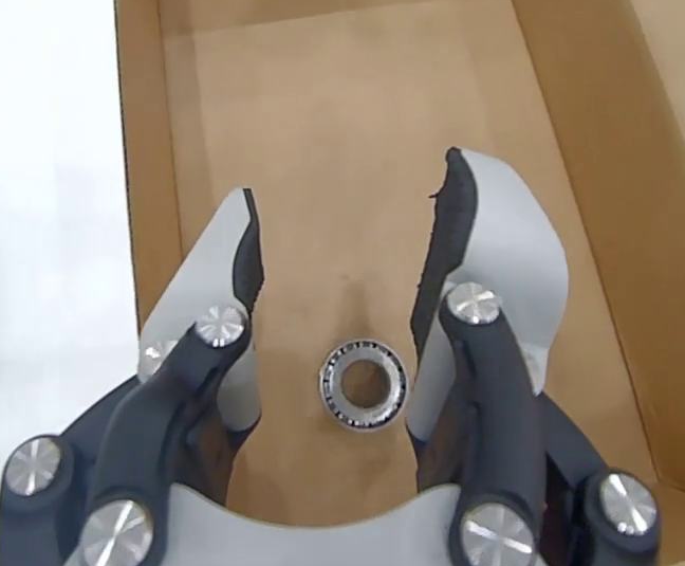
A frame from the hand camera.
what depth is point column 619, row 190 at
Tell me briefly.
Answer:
About 22.4 cm.
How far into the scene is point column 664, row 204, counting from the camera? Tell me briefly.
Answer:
Around 20.5 cm.
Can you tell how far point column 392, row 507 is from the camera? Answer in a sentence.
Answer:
The depth is 23.7 cm.
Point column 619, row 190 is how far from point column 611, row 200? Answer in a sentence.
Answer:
It's about 0.7 cm.
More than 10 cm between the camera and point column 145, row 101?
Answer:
Yes.
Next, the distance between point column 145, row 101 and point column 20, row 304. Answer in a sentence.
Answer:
I get 11.6 cm.
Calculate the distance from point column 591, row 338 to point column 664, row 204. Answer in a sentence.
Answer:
I get 7.2 cm.
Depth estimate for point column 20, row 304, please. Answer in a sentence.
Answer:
Its depth is about 24.2 cm.
